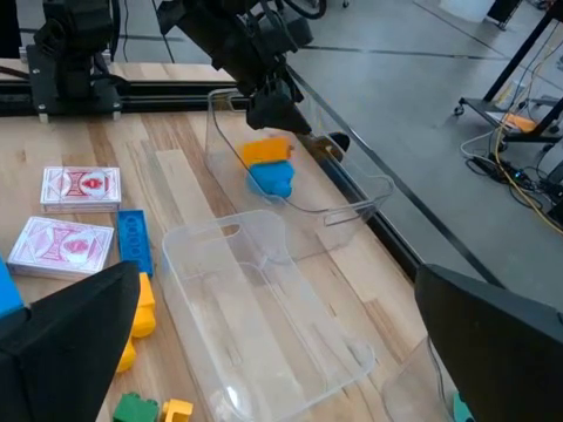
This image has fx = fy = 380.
The spot at pixel (379, 147) and the spot at pixel (507, 294): which of them is farther from the lens? The spot at pixel (379, 147).
How far is the spot at pixel (150, 232) from where the picture was taken? A rough figure will do. 0.46 m.
If I'm looking through this camera, how far away is the spot at pixel (421, 77)? A rough figure will do. 3.81 m.
What is the distance between the spot at pixel (150, 232) and the spot at pixel (262, 160), measured point to point? A rough figure will do. 0.20 m.
quick check: the spot at pixel (256, 331) or the spot at pixel (262, 160) closer to cam? The spot at pixel (256, 331).
Estimate how far from the lens the spot at pixel (443, 156) is. A rough figure will do. 2.82 m.
How far apart, point to point, are the spot at pixel (256, 331) and the spot at pixel (421, 77)? A rough figure will do. 3.92 m.
Please estimate how far the spot at pixel (379, 147) lies from the spot at pixel (507, 294). A rough figure will do. 2.67 m.
